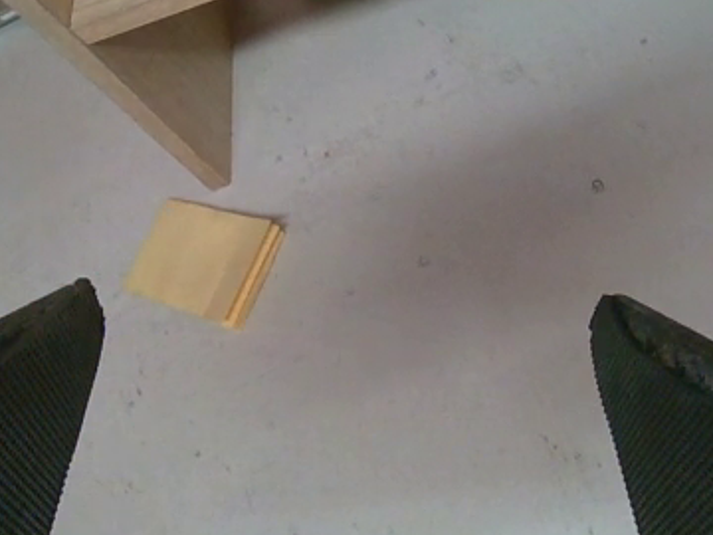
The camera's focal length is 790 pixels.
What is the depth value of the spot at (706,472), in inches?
Around 4.1 inches.
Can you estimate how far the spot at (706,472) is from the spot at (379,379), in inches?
Around 8.6 inches.
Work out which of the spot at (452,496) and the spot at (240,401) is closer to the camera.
The spot at (452,496).
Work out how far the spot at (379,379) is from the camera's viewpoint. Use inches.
Around 12.6 inches.
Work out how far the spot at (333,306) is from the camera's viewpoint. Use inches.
Around 13.4 inches.
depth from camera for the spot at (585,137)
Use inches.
Around 12.9 inches.
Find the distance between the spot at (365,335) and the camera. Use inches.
Around 13.0 inches.
